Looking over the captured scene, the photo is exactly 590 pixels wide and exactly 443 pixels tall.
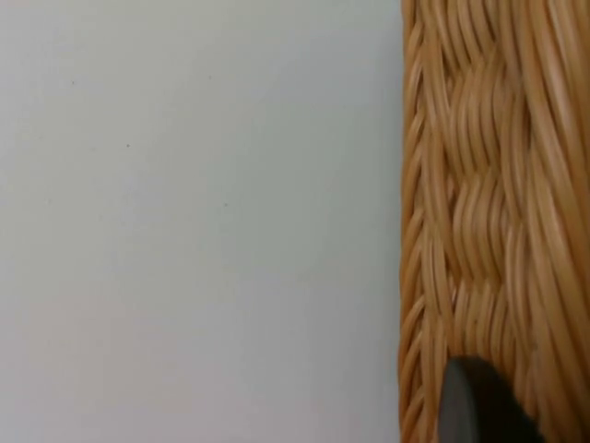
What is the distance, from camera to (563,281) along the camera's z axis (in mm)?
101

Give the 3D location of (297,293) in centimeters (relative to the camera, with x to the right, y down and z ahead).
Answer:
(-0.1, 2.7, 24.5)

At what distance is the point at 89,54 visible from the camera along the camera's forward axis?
0.710ft

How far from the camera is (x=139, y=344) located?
217 millimetres

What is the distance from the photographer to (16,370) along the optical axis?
0.640ft

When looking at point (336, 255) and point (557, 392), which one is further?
point (336, 255)

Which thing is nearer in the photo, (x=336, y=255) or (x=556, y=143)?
(x=556, y=143)

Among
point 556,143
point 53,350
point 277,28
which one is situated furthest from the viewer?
point 277,28

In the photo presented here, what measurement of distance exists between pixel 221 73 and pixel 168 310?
3.92 inches

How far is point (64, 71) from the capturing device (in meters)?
0.212

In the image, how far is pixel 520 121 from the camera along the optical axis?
0.114 metres

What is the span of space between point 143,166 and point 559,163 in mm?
161

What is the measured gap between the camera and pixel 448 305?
14.6 cm

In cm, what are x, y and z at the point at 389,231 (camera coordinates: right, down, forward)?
(4.3, 0.0, 26.9)

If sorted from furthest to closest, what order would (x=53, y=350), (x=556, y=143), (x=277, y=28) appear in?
(x=277, y=28) → (x=53, y=350) → (x=556, y=143)

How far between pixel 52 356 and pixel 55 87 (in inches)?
3.84

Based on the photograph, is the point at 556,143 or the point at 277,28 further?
the point at 277,28

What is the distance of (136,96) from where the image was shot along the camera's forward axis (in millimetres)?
222

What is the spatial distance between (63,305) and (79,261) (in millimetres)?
16

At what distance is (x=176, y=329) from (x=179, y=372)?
1.7cm

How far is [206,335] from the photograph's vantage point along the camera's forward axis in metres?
0.229

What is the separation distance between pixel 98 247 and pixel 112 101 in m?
0.057

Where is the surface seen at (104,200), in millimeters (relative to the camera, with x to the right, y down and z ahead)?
(-73, -12, 215)
